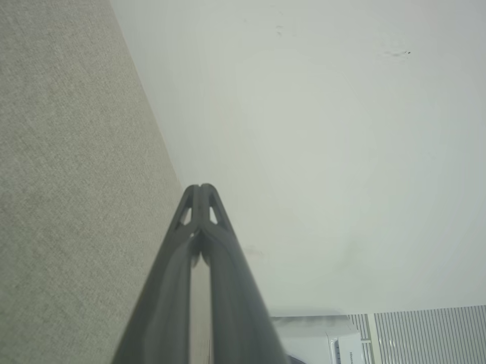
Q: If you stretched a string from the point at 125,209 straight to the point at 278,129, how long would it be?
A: around 49.0 cm
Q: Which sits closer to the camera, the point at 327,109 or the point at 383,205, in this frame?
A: the point at 327,109
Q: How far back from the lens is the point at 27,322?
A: around 12.9 cm
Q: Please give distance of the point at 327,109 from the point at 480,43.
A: around 31.0 cm
